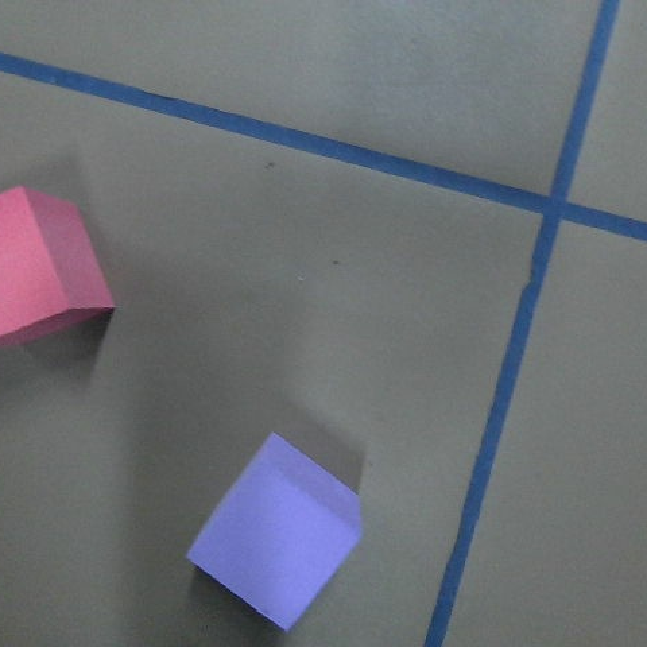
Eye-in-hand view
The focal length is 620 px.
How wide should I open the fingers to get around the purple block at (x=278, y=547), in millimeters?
62 millimeters.
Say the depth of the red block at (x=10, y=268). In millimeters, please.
292 millimeters.
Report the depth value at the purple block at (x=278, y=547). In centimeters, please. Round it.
29 centimeters.
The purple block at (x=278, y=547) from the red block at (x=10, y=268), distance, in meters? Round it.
0.18 meters.
